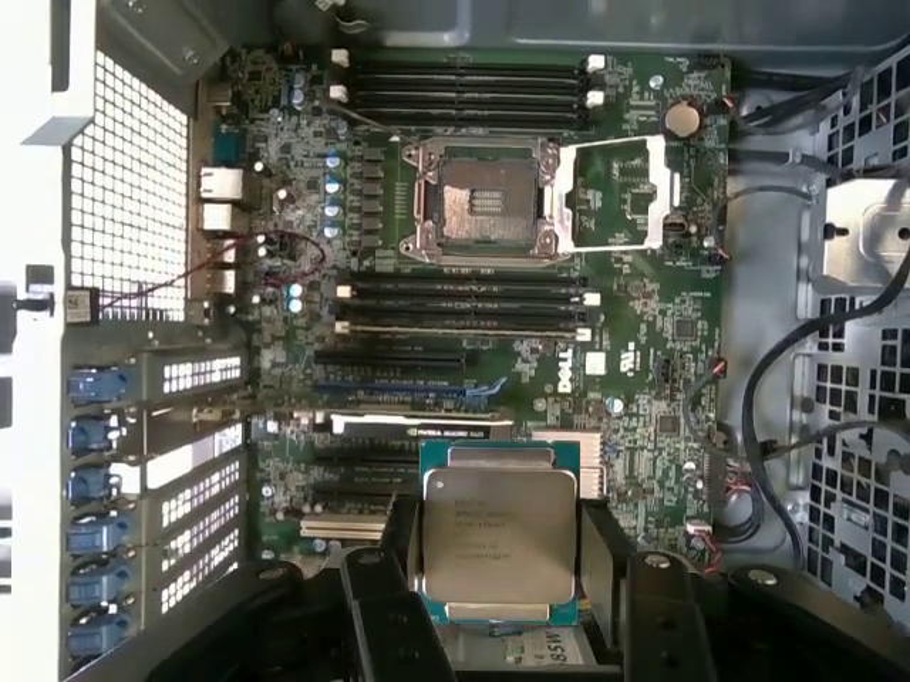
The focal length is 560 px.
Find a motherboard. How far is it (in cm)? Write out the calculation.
Pixel: (481, 256)
Opposite edges: (236, 308), (718, 316)
Apparent size = sqrt((718 - 236)**2 + (316 - 308)**2) = 482 px
Actual size ~ 29.2 cm
Distance from the camera = focal length * actual size / apparent size = 560 * 29.2 / 482 = 33.9 cm
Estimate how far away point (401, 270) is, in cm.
33.9
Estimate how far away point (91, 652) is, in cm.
22.2
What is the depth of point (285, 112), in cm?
33.7
